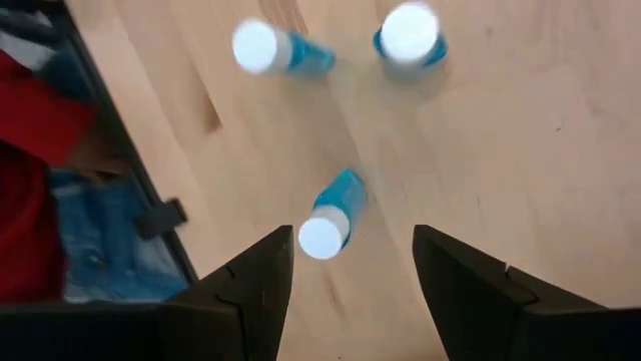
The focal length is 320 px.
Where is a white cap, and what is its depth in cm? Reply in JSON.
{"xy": [261, 44], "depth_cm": 14.4}
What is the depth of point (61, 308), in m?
0.035
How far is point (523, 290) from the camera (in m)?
0.062
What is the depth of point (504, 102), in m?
0.206
